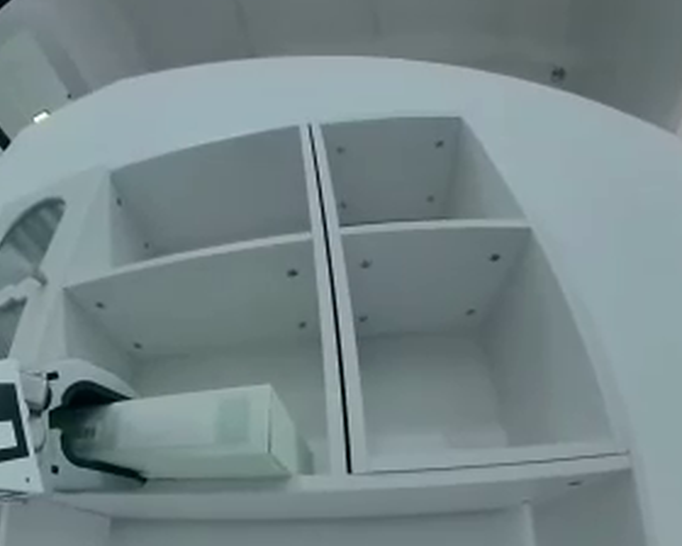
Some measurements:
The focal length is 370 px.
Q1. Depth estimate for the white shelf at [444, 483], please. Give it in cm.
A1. Looks like 29.0 centimeters.

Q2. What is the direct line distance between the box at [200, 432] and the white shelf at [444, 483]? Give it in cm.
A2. My estimate is 21.8 centimeters.

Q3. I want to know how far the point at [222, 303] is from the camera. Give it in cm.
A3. I'd say 56.4 centimeters.

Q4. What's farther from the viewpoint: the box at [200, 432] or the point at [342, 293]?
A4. The farther one is the point at [342, 293].

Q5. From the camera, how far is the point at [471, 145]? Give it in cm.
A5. 68.4 centimeters or so.

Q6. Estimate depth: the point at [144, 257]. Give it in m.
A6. 0.788 meters, roughly.

